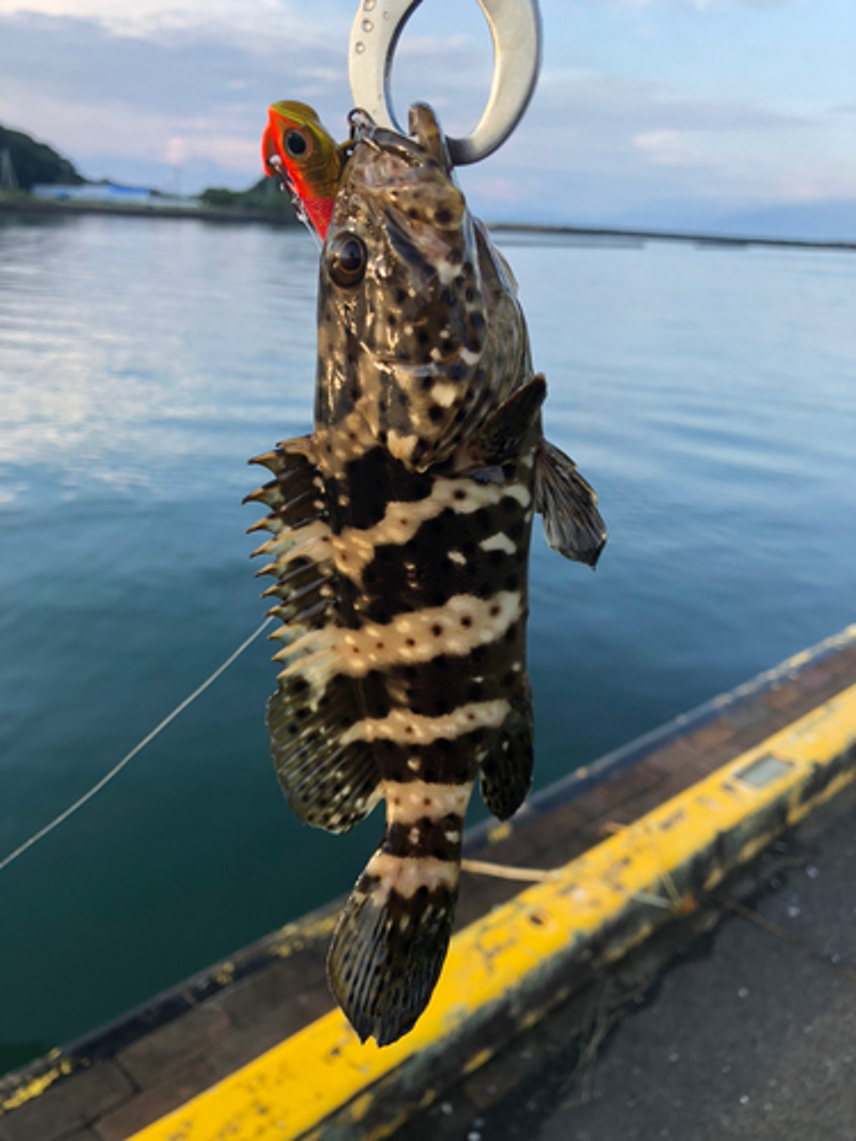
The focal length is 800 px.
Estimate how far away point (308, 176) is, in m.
0.18
